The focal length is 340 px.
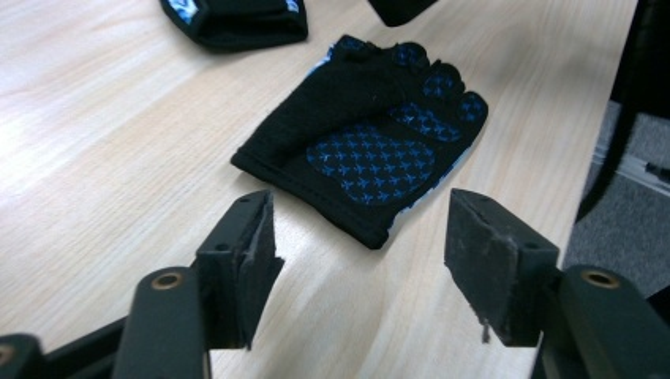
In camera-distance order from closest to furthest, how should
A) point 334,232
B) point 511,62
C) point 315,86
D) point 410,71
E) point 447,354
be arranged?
point 447,354
point 334,232
point 315,86
point 410,71
point 511,62

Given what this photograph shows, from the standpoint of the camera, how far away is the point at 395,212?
0.133 m

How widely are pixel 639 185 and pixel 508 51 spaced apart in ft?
3.836

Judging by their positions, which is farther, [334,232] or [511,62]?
[511,62]

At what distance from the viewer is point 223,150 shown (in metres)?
0.153

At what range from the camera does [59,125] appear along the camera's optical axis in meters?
0.152

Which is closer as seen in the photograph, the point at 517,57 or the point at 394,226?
the point at 394,226

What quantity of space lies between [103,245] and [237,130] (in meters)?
0.072

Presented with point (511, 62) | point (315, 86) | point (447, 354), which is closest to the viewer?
point (447, 354)

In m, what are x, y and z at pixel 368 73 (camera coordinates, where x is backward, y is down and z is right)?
(-0.168, -0.057, 0.017)

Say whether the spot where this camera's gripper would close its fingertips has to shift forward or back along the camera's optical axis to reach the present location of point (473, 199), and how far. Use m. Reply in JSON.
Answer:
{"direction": "back", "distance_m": 0.024}

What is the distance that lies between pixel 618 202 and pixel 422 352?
3.919ft

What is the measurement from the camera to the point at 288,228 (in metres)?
0.136

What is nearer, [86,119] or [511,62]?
[86,119]

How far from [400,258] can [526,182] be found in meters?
0.075

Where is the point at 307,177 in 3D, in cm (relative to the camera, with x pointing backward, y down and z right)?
(-13.6, -0.5, -1.1)

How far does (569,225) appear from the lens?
0.148m

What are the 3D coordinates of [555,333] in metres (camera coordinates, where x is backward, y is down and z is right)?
(-0.065, 0.028, 0.042)

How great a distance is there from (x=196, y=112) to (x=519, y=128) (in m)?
0.162

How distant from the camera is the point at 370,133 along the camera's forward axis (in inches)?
6.18

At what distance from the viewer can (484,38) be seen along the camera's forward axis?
217mm

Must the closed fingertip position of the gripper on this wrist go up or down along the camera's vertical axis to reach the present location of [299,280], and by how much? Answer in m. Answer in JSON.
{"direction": "down", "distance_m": 0.025}

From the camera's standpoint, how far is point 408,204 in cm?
13.6

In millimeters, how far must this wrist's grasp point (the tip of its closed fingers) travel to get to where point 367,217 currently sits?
16

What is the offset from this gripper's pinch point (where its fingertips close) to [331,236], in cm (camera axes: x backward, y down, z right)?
(-2.2, 1.1, -1.1)

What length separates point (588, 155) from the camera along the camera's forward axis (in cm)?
17.1

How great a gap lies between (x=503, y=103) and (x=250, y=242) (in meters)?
0.166
